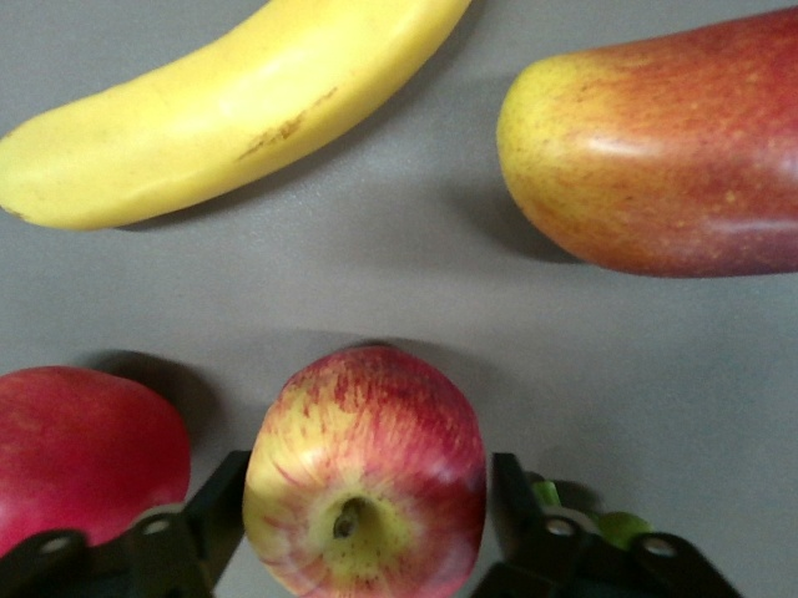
If this image had been mistakenly mirrored left-to-right, on which side of the smooth pinkish-red fruit @ (76, 455) would the elongated red-yellow fruit @ (662, 151) appear, left or right?
left

If a robot misplaced the yellow banana onto the elongated red-yellow fruit @ (662, 151)'s location, which direction in the image fixes it, right or left?
left

If the photo were read like a map with north at the top, which of the elongated red-yellow fruit @ (662, 151) or the streaked red-and-yellow apple would be further north?
the elongated red-yellow fruit

Taking x as the pixel column, increasing rightward, which object would argmin over x return: the smooth pinkish-red fruit @ (76, 455) or the streaked red-and-yellow apple?
the smooth pinkish-red fruit

Which edge of the photo, left or right, is the yellow banana farther from?
right

